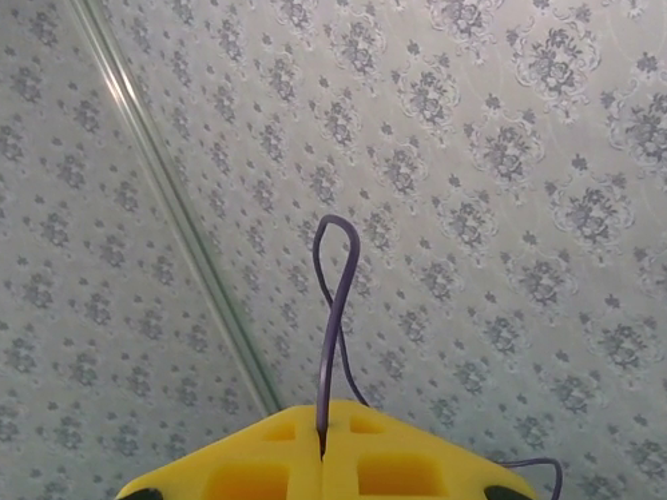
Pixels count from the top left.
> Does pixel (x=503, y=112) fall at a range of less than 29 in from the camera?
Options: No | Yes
Yes
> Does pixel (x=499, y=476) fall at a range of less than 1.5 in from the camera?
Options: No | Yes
No
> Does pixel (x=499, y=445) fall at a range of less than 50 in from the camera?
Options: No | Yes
Yes
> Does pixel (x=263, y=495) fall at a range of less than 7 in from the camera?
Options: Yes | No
Yes
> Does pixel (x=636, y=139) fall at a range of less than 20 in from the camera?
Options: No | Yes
Yes
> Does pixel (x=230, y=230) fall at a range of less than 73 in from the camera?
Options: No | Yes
Yes
